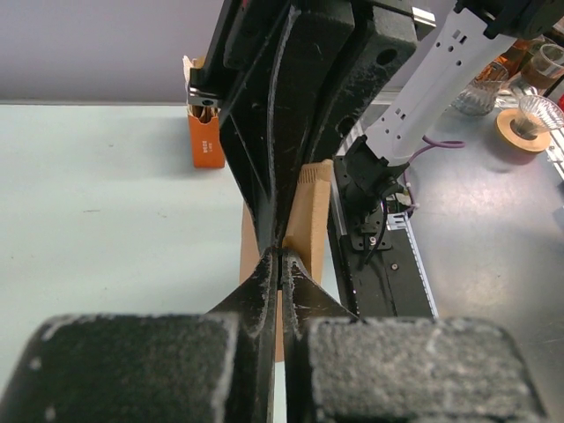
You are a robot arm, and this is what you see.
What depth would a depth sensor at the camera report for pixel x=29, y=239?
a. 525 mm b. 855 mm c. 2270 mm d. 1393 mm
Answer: a. 525 mm
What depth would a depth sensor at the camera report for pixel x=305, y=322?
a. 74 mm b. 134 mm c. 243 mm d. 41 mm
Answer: a. 74 mm
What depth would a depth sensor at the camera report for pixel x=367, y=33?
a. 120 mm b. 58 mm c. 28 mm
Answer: a. 120 mm
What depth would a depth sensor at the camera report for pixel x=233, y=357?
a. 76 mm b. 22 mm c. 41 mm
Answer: c. 41 mm
